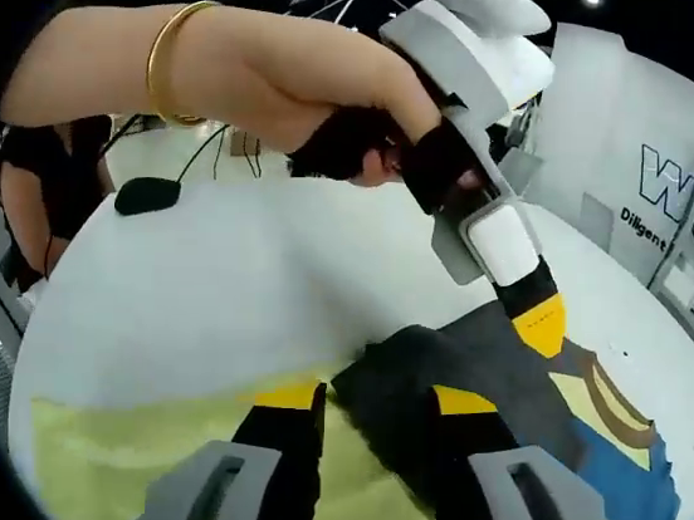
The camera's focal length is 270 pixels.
Prompt: what is distance of point [242, 279] to the camera
Report lengths in inches. Leave out the unit.
Response: 7.6

Prompt: Tell me the distance from the viewpoint to the dark cloth at [507, 378]. Report lengths in inches. Leave out the unit.
Response: 5.6

Prompt: Nearer to camera: point [433, 376], or point [338, 190]?
Response: point [433, 376]

Prompt: Point [242, 279] to the dark cloth at [507, 378], how far? Report lengths in inches. Leave out the unit.
Response: 8.1

Prompt: depth from camera for point [560, 341]
Report lengths in inches. Leave out the unit.
Response: 3.7

Prompt: In this picture, how far from the camera is point [303, 194]? Report lengths in inches. Leave out the unit.
Response: 14.4

Prompt: Along the viewing direction, how far away is point [503, 354]? Report lengths in inches. Leave out the unit.
Response: 6.3

Prompt: In this picture, how far from the camera is point [195, 318]? Report lengths in inches. Leave out the unit.
Response: 6.0

